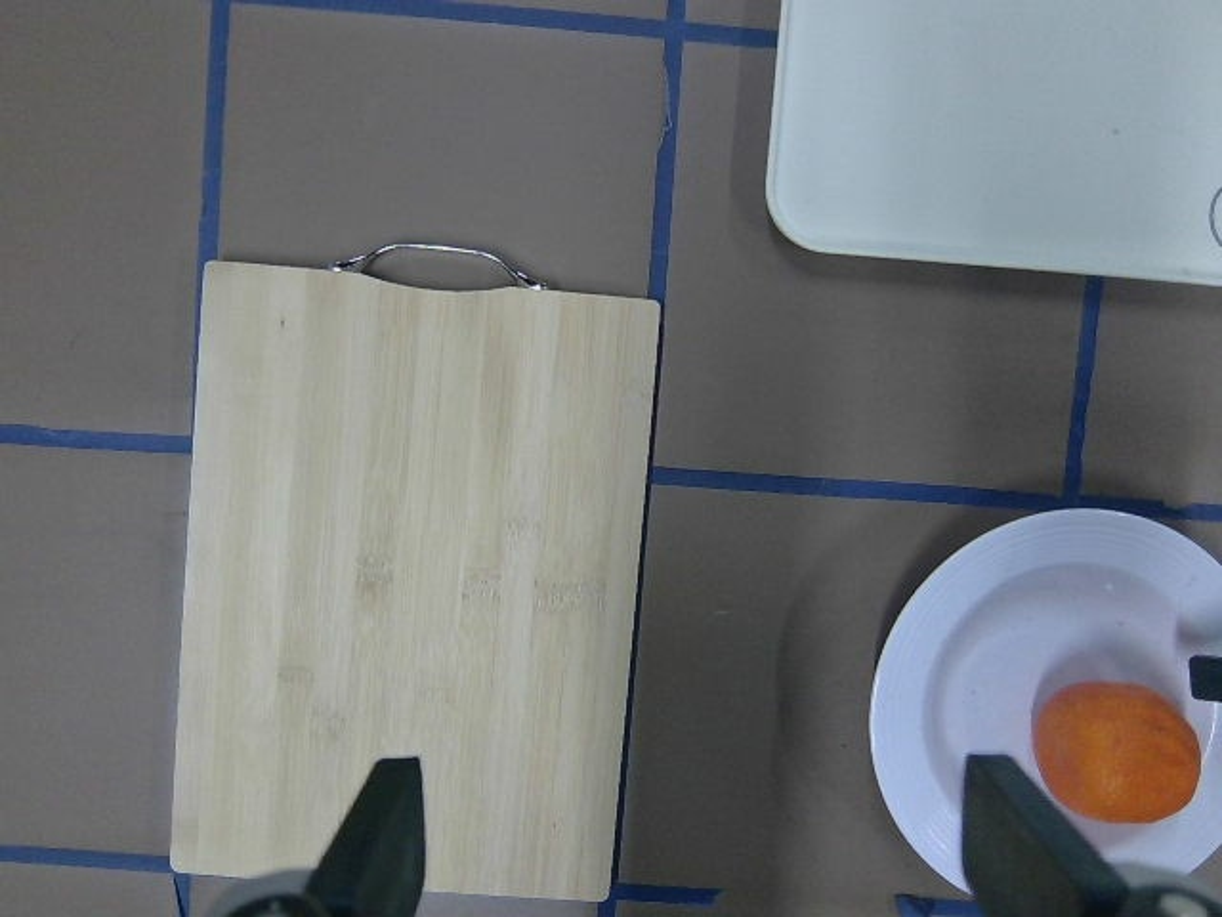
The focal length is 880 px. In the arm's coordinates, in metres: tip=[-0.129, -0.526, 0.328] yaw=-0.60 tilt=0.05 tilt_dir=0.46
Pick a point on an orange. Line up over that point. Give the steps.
Orange: at (1117, 753)
Spot straight below the gripper: (625, 531)
Offset right in the picture ≈ 0.242 m
Offset up in the picture ≈ -0.107 m
Picture right, in the arm's axes = (cos(yaw), sin(yaw)) = (cos(-0.60), sin(-0.60)) = (0.825, -0.565)
Picture up, in the arm's axes = (-sin(yaw), cos(yaw)) = (0.565, 0.825)
Move = offset right × picture right + offset up × picture up = 0.242 × (0.825, -0.565) + (-0.107) × (0.565, 0.825) = (0.139, -0.225) m
New position = tip + move = (-0.129, -0.526) + (0.139, -0.225) = (0.010, -0.751) m
Distance to move = √(0.139² + (-0.225)²) = 0.264 m
Lined up already (within 0.02 m)? 0.264 ≥ 0.02, so no
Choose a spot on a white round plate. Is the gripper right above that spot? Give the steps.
White round plate: at (1066, 597)
Spot straight below the gripper: (625, 531)
Offset right in the picture ≈ 0.243 m
Offset up in the picture ≈ -0.040 m
Picture right, in the arm's axes = (cos(yaw), sin(yaw)) = (cos(-0.60), sin(-0.60)) = (0.825, -0.565)
Picture up, in the arm's axes = (-sin(yaw), cos(yaw)) = (0.565, 0.825)
Move = offset right × picture right + offset up × picture up = 0.243 × (0.825, -0.565) + (-0.040) × (0.565, 0.825) = (0.178, -0.170) m
New position = tip + move = (-0.129, -0.526) + (0.178, -0.170) = (0.049, -0.696) m
Distance to move = √(0.178² + (-0.170)²) = 0.246 m
Lined up (within 0.02 m)? 0.246 ≥ 0.02, so no
